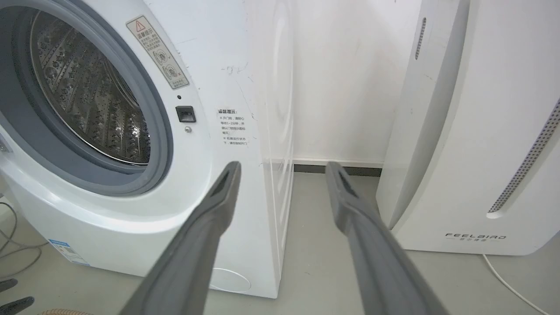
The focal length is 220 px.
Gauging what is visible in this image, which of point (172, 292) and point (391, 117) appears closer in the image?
point (172, 292)

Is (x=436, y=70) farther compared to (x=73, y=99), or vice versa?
(x=73, y=99)

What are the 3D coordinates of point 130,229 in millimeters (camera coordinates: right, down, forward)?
(-303, 150, 432)

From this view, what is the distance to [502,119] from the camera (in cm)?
35.6

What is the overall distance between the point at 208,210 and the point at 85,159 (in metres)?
0.53

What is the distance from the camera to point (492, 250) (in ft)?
1.83

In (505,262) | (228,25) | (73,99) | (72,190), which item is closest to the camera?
(228,25)

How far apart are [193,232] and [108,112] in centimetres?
67.1

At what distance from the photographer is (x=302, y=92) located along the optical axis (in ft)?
2.42

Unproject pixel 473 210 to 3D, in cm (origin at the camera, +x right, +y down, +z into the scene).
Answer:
(44.4, 12.4, 47.7)

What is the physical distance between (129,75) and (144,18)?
0.07 metres

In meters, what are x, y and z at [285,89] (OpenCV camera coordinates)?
(0.016, -0.157, 0.503)

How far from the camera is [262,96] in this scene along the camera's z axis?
26.8cm

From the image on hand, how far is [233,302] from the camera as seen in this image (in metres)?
0.53

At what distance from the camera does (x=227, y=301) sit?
531 millimetres

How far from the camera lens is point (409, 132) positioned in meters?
0.49

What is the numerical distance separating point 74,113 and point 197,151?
45.5 cm

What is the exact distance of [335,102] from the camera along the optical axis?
0.74m

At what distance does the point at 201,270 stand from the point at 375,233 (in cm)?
5.7

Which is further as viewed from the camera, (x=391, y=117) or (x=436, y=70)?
(x=391, y=117)

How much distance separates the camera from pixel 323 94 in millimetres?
733

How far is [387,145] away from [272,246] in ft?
2.00

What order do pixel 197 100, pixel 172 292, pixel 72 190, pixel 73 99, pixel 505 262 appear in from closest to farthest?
pixel 172 292 → pixel 197 100 → pixel 72 190 → pixel 73 99 → pixel 505 262
